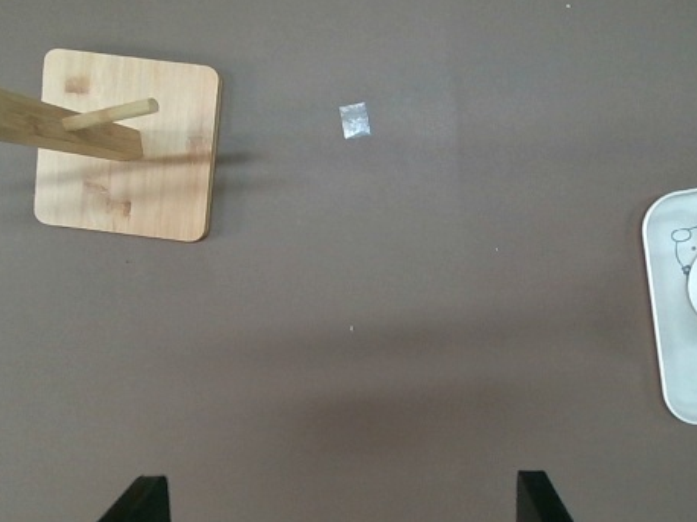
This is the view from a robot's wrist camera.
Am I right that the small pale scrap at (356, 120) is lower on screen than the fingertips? no
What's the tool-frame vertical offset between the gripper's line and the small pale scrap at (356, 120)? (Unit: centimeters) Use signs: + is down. -15.8
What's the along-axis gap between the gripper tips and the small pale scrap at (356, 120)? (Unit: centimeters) 38.2
